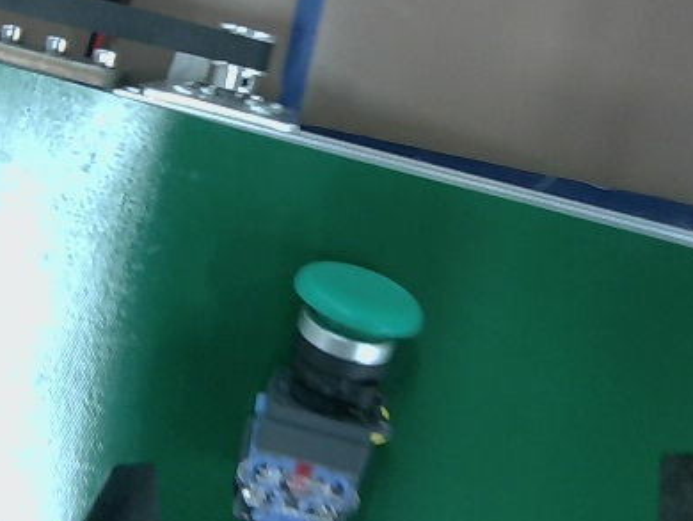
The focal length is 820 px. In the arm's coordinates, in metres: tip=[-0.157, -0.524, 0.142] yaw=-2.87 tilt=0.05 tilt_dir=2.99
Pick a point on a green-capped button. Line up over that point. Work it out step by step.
Green-capped button: pixel (361, 303)
Where the gripper would land: (368, 339)
Gap right in the image ≈ -0.001 m
Gap up in the image ≈ 0.010 m
Image right, in the arm's axes = (cos(yaw), sin(yaw)) = (cos(-2.87), sin(-2.87)) = (-0.963, -0.268)
Image up, in the arm's axes = (-sin(yaw), cos(yaw)) = (0.268, -0.963)
Move = gap right × image right + gap up × image up = -0.001 × (-0.963, -0.268) + 0.010 × (0.268, -0.963) = (0.004, -0.009) m
New position = tip + move = (-0.157, -0.524) + (0.004, -0.009) = (-0.153, -0.533) m
Length of the move = √(0.004² + (-0.009)²) = 0.010 m
Already lined up (within 0.02 m)? 0.010 < 0.02, so yes
